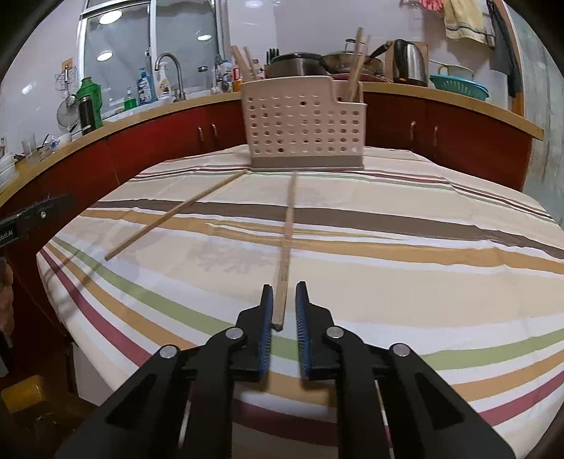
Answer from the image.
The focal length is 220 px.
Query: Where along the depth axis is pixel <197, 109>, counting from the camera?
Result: approximately 70.8 centimeters
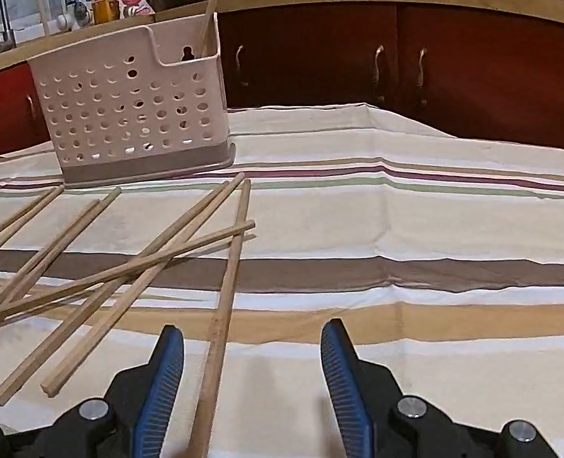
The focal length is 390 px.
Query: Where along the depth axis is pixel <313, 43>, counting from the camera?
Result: approximately 70.9 centimeters
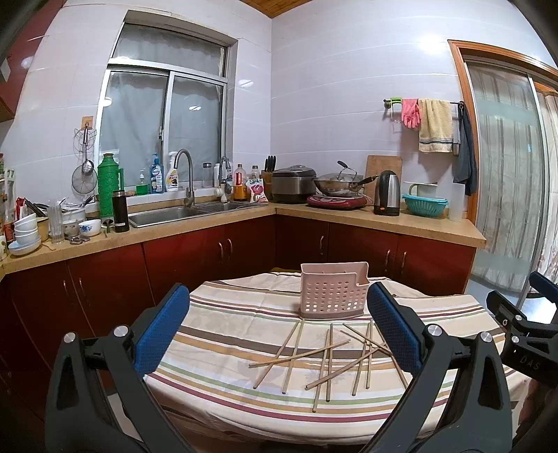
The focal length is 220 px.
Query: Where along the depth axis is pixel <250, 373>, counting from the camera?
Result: approximately 36.1 centimeters
